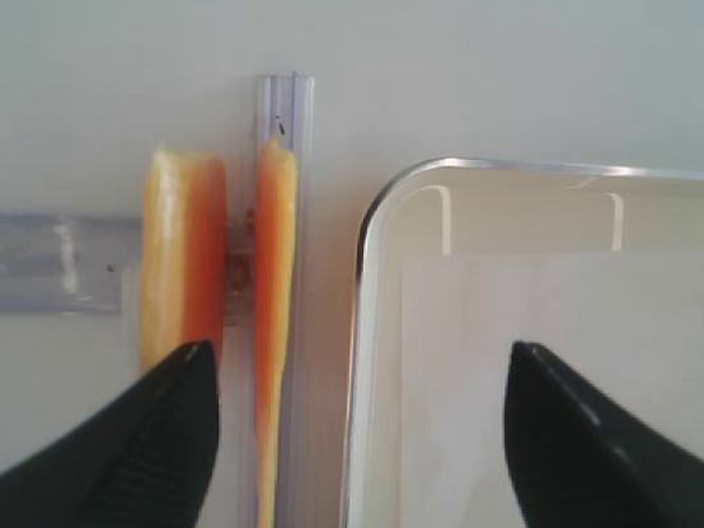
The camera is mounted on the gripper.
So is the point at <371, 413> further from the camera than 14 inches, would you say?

no

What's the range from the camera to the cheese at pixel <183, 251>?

5.0 inches

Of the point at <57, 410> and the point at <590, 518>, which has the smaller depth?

the point at <590, 518>

